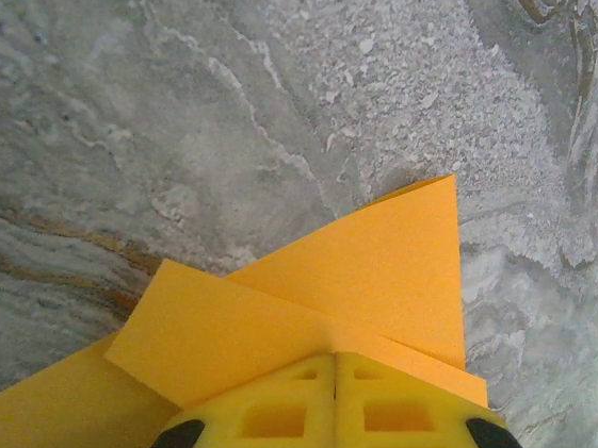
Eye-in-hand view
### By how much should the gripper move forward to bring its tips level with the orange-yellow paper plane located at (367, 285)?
0.9 cm

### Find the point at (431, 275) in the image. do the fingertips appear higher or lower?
lower

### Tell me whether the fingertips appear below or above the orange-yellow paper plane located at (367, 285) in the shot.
below

